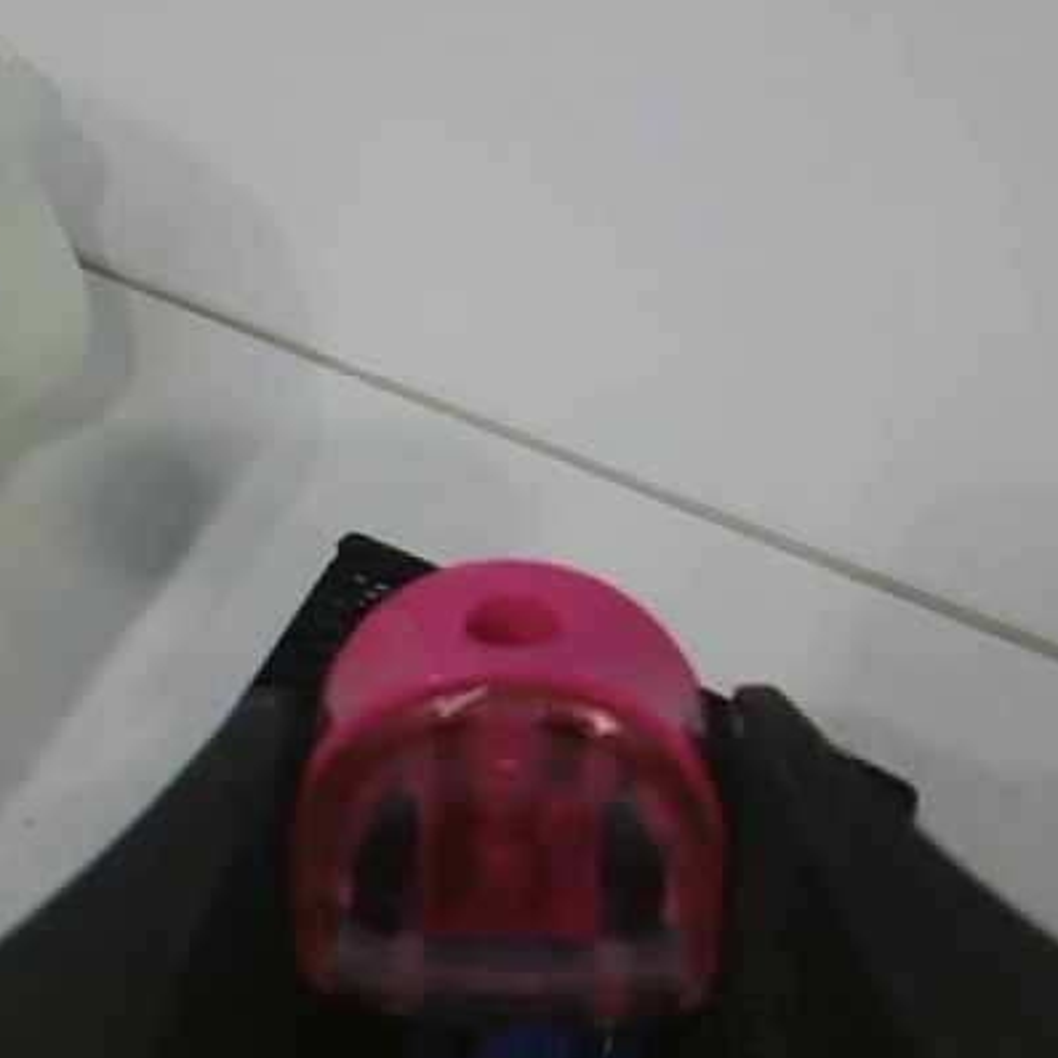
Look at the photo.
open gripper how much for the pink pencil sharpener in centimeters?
3.2 cm.

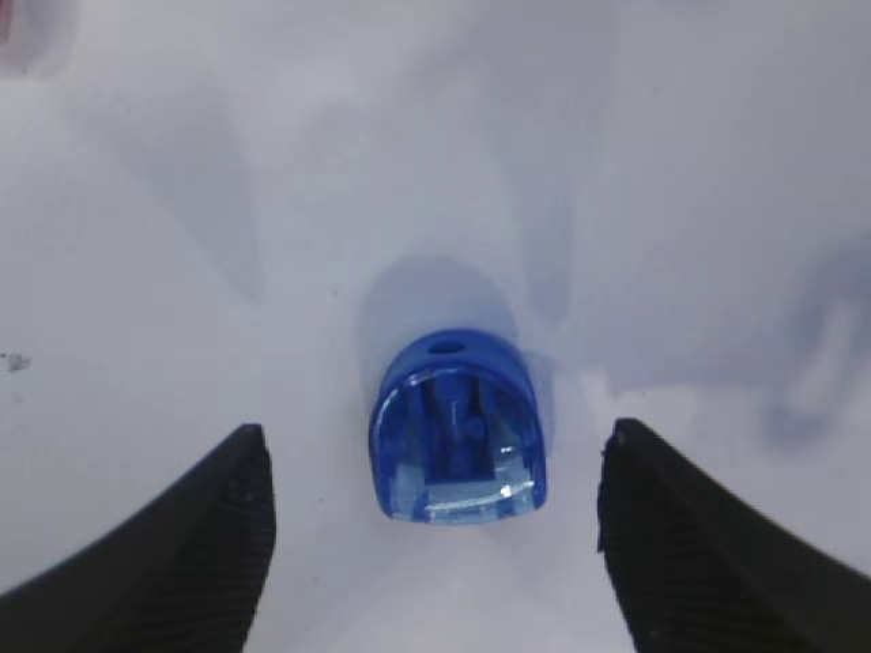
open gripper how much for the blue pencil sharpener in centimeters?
3.4 cm.

